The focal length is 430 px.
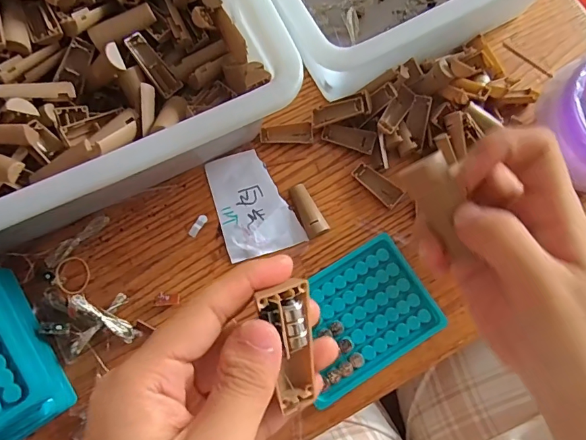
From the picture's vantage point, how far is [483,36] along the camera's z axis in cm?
43.2

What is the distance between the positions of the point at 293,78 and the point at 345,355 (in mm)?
225

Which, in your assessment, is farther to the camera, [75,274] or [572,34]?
[572,34]

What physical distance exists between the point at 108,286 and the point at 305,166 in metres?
0.21

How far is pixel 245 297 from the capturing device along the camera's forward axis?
0.15m

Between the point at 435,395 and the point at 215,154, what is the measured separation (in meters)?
0.31

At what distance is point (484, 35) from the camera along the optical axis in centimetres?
43.2

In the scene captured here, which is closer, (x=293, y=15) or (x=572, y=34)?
(x=293, y=15)

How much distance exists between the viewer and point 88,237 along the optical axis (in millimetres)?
388

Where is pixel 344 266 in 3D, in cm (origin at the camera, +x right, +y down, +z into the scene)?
(4.6, 4.1, 38.4)

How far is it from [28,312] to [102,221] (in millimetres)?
94

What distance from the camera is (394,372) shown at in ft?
1.19

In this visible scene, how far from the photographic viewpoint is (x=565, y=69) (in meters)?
0.35

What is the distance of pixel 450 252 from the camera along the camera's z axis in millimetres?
194

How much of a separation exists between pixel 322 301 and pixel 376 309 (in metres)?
0.05

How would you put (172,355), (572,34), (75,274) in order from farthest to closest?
(572,34) → (75,274) → (172,355)

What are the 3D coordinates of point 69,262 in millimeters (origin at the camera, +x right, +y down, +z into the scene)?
(-196, 37, 380)

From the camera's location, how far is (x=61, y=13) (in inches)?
12.10

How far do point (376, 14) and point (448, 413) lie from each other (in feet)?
1.27

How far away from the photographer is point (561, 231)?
0.18 m

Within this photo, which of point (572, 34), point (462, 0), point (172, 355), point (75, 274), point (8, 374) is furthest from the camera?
point (572, 34)

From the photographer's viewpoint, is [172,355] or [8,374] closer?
[172,355]

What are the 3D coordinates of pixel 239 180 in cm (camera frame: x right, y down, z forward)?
(-5.1, -3.7, 40.6)
